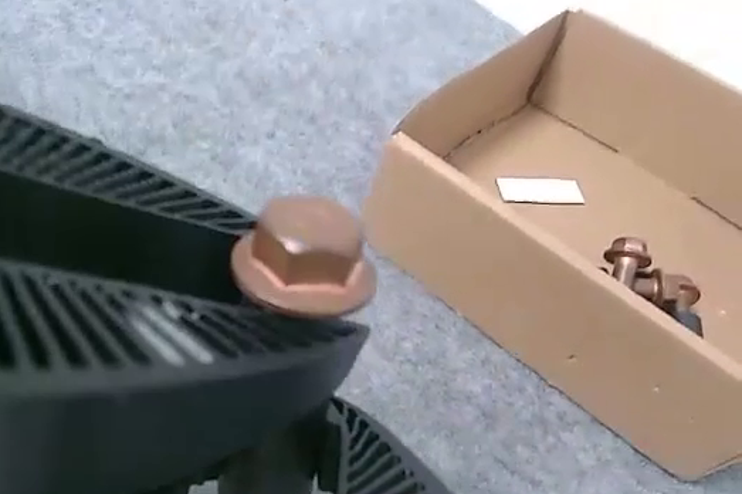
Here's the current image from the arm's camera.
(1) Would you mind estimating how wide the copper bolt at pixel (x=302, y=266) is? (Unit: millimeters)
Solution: 19mm, roughly.
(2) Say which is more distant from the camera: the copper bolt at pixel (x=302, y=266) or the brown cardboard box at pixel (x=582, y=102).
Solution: Farther: the brown cardboard box
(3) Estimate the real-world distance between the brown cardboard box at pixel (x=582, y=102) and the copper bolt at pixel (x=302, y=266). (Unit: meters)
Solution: It comes to 0.38m.
